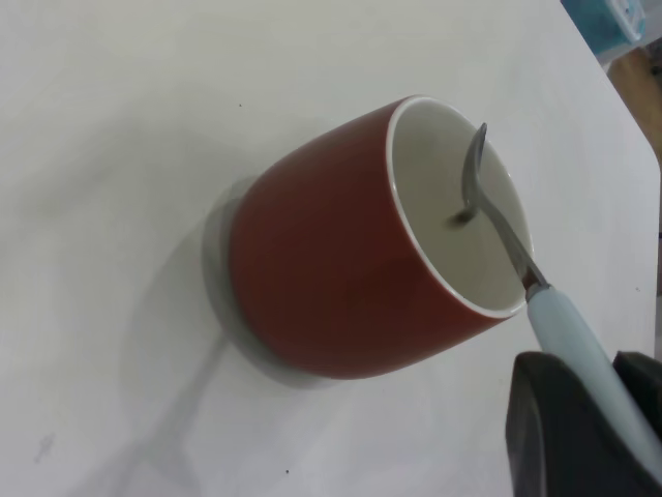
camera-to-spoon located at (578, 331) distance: 127 mm
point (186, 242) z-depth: 236 mm
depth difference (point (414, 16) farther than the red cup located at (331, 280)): 214 mm
